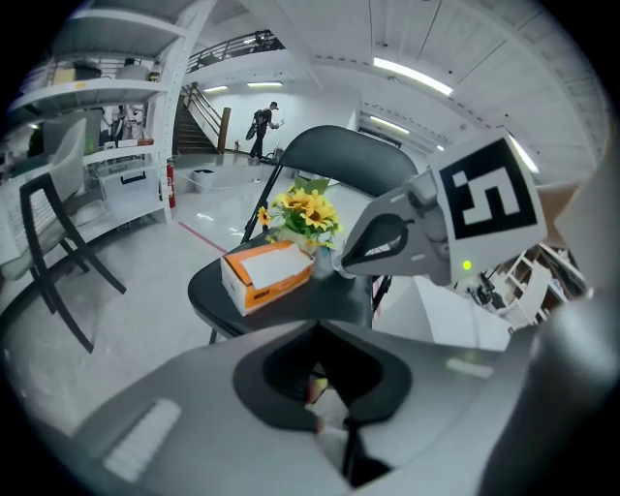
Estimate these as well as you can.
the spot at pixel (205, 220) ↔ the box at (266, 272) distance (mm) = 1256
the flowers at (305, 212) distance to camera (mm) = 312
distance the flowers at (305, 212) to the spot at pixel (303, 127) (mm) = 4419
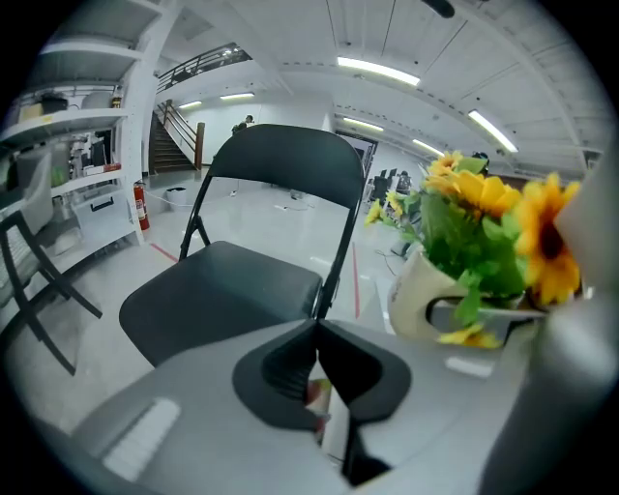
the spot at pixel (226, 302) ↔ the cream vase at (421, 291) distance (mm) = 336
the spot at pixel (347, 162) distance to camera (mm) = 318
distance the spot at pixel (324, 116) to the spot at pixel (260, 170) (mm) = 4236
